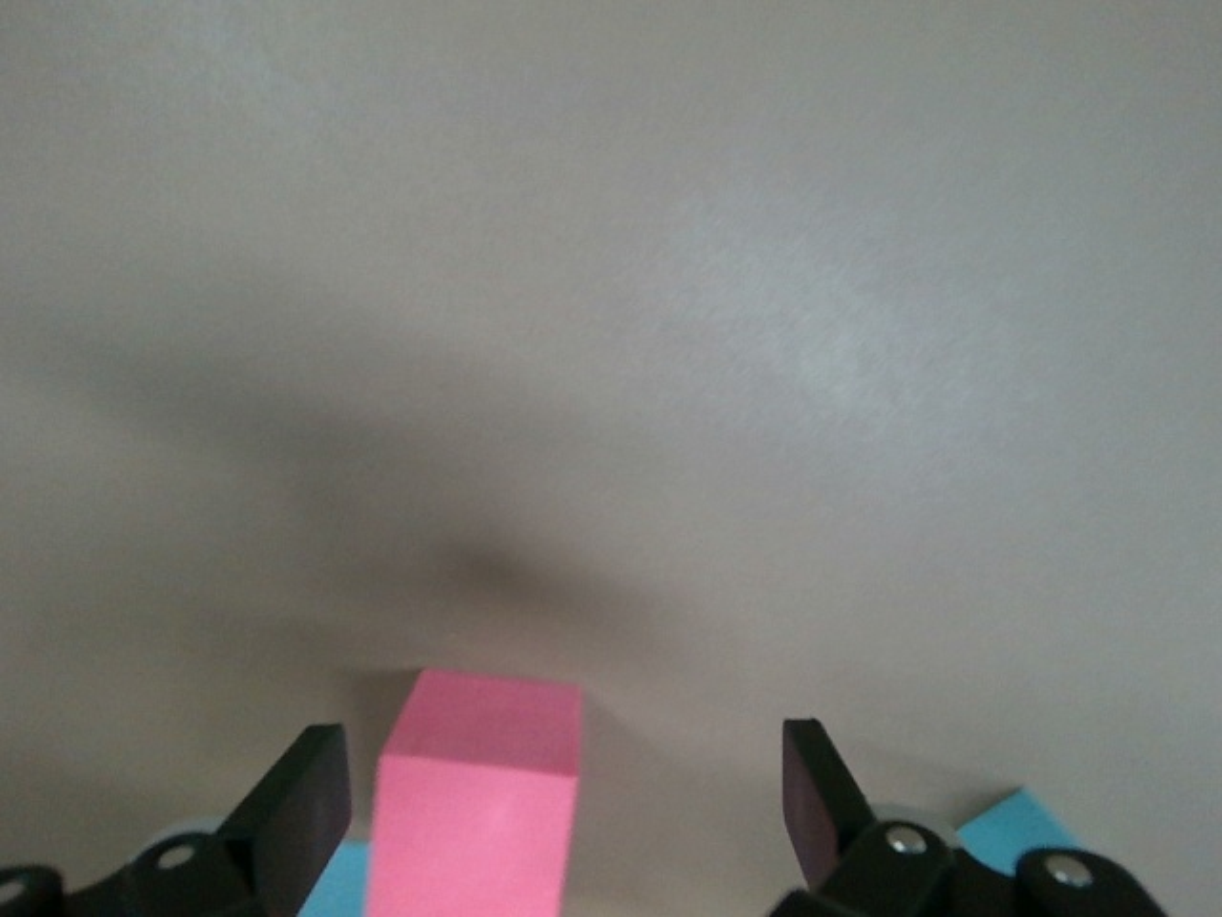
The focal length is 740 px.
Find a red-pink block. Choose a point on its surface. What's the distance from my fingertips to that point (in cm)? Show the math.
Where the fingertips would meet: pixel (567, 730), depth ~ 16.4 cm
Red-pink block: pixel (482, 755), depth ~ 21.8 cm
Forward = object depth - fingertip depth = 21.8 - 16.4 = 5.4 cm
Right of the fingertips ~ -2.9 cm
Down from the fingertips ~ 2.7 cm
Total distance = sqrt(forward**2 + right**2 + down**2) = sqrt(5.4**2 + (-2.9)**2 + 2.7**2) = 6.7 cm
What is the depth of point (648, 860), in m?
0.28
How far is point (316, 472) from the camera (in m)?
0.26
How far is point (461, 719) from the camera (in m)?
0.24
